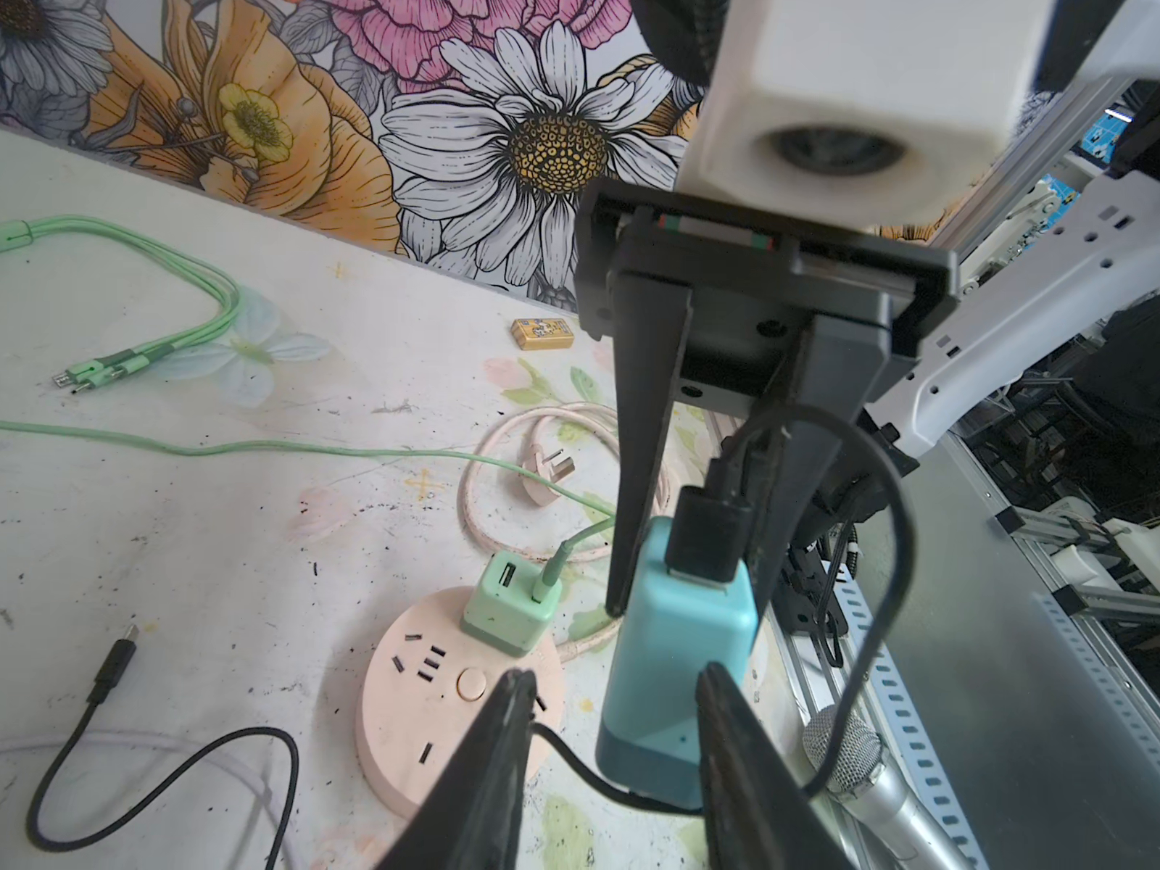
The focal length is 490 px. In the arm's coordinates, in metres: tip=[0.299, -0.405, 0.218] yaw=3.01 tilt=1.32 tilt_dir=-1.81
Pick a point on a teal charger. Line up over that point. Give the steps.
Teal charger: at (679, 640)
Spot straight below the gripper: (588, 724)
Offset right in the image ≈ 0.010 m
Offset up in the image ≈ 0.008 m
Image right, in the arm's axes = (cos(yaw), sin(yaw)) = (cos(3.01), sin(3.01)) = (-0.991, 0.131)
Image up, in the arm's axes = (-sin(yaw), cos(yaw)) = (-0.131, -0.991)
Move = offset right × image right + offset up × image up = 0.010 × (-0.991, 0.131) + 0.008 × (-0.131, -0.991) = (-0.011, -0.007) m
Target = tip + move = (0.299, -0.405) + (-0.011, -0.007) = (0.288, -0.412) m
Distance to move = √((-0.011)² + (-0.007)²) = 0.013 m
Lined up to begin with (within 0.02 m)? 0.013 < 0.02, so yes
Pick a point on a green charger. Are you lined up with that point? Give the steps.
Green charger: at (515, 602)
Spot straight below the gripper: (588, 724)
Offset right in the image ≈ 0.005 m (measured in the arm's xy plane; from this camera angle, the point appears left of the landing spot)
Offset up in the image ≈ 0.085 m
Image right, in the arm's axes = (cos(yaw), sin(yaw)) = (cos(3.01), sin(3.01)) = (-0.991, 0.131)
Image up, in the arm's axes = (-sin(yaw), cos(yaw)) = (-0.131, -0.991)
Move = offset right × image right + offset up × image up = 0.005 × (-0.991, 0.131) + 0.085 × (-0.131, -0.991) = (-0.016, -0.084) m
Target = tip + move = (0.299, -0.405) + (-0.016, -0.084) = (0.283, -0.489) m
Distance to move = √((-0.016)² + (-0.084)²) = 0.086 m
Lined up (within 0.02 m)? 0.086 ≥ 0.02, so no
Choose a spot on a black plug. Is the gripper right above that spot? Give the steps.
Black plug: at (707, 544)
Spot straight below the gripper: (588, 724)
Offset right in the image ≈ 0.013 m
Offset up in the image ≈ 0.023 m
Image right, in the arm's axes = (cos(yaw), sin(yaw)) = (cos(3.01), sin(3.01)) = (-0.991, 0.131)
Image up, in the arm's axes = (-sin(yaw), cos(yaw)) = (-0.131, -0.991)
Move = offset right × image right + offset up × image up = 0.013 × (-0.991, 0.131) + 0.023 × (-0.131, -0.991) = (-0.016, -0.021) m
Target = tip + move = (0.299, -0.405) + (-0.016, -0.021) = (0.283, -0.426) m
Distance to move = √((-0.016)² + (-0.021)²) = 0.026 m
Lined up (within 0.02 m)? 0.026 ≥ 0.02, so no
